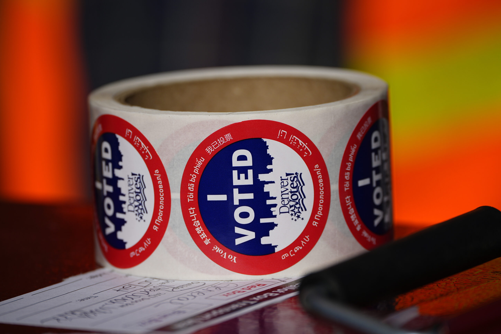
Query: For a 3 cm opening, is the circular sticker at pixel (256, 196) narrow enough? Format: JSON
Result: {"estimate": false}
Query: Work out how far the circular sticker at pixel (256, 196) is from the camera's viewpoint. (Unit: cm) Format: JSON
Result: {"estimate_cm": 28.3}
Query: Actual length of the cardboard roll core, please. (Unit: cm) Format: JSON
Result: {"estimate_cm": 9.1}
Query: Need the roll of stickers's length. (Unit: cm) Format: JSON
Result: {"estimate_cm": 9.1}
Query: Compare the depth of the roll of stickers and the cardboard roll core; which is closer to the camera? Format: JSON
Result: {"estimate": "roll of stickers"}
